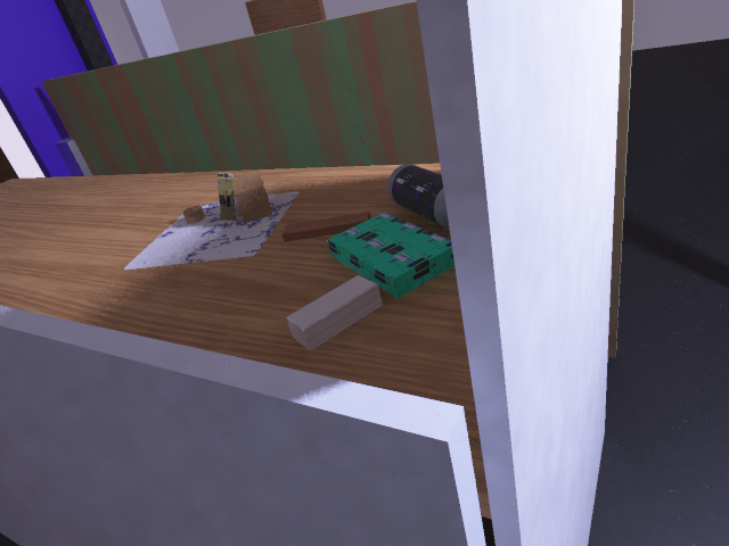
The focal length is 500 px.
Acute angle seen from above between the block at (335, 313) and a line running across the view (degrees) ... 38
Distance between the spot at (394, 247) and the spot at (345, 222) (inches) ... 6.5
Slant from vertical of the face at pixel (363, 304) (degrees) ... 0
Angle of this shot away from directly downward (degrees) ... 60
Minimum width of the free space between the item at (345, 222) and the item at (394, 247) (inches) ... 1.1
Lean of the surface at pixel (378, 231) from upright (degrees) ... 90
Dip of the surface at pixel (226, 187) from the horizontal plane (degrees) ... 90
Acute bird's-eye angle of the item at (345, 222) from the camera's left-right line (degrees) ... 5
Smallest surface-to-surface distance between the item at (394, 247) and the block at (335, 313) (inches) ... 0.8
